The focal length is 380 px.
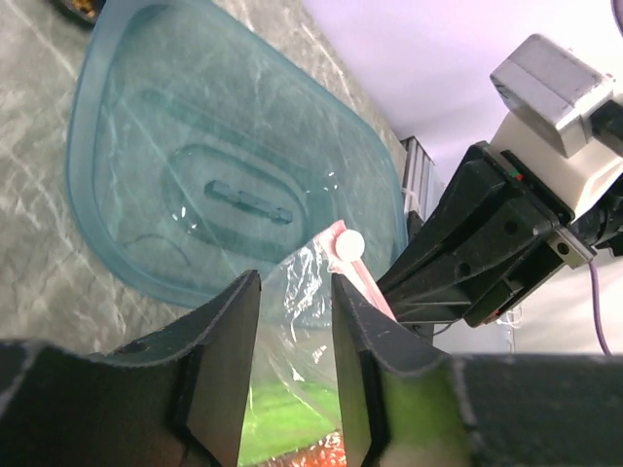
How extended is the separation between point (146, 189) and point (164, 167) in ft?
0.095

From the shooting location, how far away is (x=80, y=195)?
0.651 ft

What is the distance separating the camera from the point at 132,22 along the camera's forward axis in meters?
0.260

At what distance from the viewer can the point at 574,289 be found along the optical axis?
1092 mm

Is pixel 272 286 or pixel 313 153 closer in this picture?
pixel 272 286

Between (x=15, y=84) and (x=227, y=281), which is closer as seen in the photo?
(x=15, y=84)

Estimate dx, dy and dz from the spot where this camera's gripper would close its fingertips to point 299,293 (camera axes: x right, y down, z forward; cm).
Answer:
(0.1, 1.1, 3.9)

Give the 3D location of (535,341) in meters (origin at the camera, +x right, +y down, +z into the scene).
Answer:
(0.725, 0.337, 1.211)

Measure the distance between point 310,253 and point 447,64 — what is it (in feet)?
1.962

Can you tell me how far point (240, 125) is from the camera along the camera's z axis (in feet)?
1.357

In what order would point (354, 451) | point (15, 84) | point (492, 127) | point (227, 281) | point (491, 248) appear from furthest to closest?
point (492, 127) → point (227, 281) → point (15, 84) → point (491, 248) → point (354, 451)

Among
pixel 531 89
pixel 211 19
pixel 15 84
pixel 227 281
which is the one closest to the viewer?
pixel 531 89

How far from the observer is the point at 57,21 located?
0.291m

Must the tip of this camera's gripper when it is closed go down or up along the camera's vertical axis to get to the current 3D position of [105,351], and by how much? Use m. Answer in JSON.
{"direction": "down", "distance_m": 0.062}

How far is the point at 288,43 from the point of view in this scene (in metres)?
0.525

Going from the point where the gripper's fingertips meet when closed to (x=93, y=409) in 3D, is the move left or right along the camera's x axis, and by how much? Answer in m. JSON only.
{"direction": "left", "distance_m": 0.019}

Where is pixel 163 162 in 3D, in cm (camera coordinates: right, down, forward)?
(-12.8, -6.4, 33.0)

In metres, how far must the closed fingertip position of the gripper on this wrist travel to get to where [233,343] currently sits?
0.051

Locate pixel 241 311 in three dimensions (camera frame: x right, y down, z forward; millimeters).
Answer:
(-20, 22, 112)

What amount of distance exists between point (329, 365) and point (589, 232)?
166 millimetres

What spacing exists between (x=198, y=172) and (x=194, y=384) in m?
0.310

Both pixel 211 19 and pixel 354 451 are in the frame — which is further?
pixel 211 19

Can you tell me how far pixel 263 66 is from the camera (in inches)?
18.45

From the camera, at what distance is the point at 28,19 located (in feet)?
0.904

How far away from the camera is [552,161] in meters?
0.177

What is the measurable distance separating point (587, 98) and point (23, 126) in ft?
1.051

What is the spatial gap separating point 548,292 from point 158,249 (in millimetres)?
1168
